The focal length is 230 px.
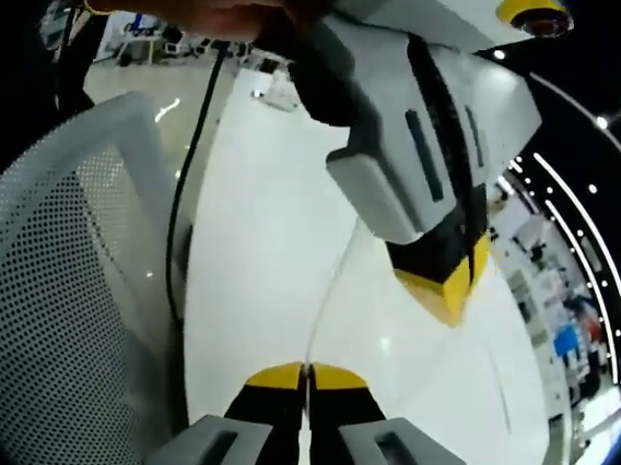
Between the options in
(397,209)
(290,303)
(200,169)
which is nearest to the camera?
(397,209)

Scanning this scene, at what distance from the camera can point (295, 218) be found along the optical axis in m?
0.339

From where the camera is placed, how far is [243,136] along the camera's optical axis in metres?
0.444

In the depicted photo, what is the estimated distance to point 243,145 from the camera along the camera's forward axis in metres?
0.420

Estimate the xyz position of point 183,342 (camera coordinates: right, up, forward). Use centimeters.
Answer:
(-11.0, -9.3, 16.1)

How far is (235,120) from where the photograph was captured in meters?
0.489

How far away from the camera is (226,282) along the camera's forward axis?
0.720 feet

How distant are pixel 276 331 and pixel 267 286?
0.051 m

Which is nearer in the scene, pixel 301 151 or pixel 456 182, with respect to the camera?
pixel 456 182

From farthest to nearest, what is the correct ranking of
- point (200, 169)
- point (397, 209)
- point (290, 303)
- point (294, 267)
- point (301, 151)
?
1. point (301, 151)
2. point (200, 169)
3. point (294, 267)
4. point (290, 303)
5. point (397, 209)

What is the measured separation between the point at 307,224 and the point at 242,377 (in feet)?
0.757

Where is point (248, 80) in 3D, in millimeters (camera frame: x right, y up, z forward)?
(-281, 726, 890)

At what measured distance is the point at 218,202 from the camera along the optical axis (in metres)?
0.288

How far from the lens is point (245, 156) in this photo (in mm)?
393

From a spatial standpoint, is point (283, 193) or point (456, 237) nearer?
point (456, 237)

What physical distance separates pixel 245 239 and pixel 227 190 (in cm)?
9.1

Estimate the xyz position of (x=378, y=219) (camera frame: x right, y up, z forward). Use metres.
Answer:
(0.021, 0.004, 0.069)

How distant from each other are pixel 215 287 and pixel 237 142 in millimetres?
319

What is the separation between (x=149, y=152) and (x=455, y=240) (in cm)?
23.8

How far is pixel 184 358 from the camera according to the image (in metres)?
0.150

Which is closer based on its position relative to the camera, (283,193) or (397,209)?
(397,209)

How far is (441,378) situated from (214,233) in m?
0.377

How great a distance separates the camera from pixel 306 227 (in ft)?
1.104
